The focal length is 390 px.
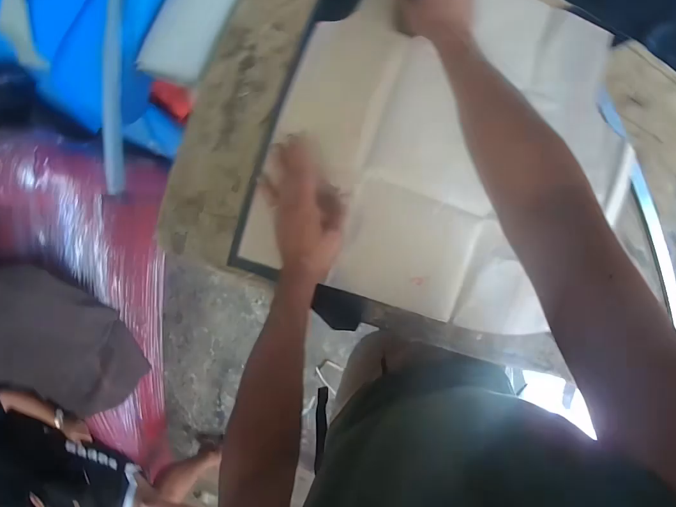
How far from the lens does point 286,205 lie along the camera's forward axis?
0.478 m

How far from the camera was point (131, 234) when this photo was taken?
1.152 meters

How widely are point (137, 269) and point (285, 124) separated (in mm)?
989

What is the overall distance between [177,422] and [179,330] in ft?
1.690

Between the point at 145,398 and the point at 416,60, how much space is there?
1505 millimetres

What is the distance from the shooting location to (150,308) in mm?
1366

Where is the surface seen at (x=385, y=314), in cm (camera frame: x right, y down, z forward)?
(6.4, 8.4, 53.5)

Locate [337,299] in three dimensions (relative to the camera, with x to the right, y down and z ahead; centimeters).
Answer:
(-0.1, 6.3, 54.0)

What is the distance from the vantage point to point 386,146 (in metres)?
0.502

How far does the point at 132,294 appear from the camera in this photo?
1205 mm

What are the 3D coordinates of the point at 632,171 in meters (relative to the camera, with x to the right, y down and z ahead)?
(0.450, -0.132, 0.471)

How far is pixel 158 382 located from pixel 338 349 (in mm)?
801

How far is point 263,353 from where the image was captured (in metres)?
0.431

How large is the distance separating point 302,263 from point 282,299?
48 millimetres

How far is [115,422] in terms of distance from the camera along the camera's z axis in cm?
115.5

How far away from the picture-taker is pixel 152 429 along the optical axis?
56.80 inches

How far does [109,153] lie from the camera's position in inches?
20.70
